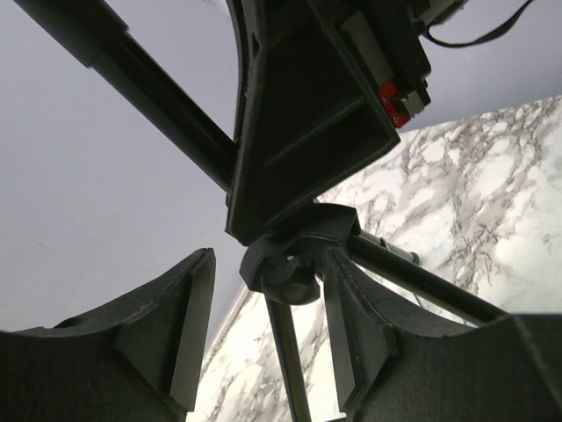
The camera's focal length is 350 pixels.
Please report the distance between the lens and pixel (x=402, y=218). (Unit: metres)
0.524 m

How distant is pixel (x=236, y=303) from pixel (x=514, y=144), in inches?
20.7 in

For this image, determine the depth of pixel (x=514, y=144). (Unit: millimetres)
476 mm

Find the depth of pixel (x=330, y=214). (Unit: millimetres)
161 mm

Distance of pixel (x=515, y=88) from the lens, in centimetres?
52.8 cm

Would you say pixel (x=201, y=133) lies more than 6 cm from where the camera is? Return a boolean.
true

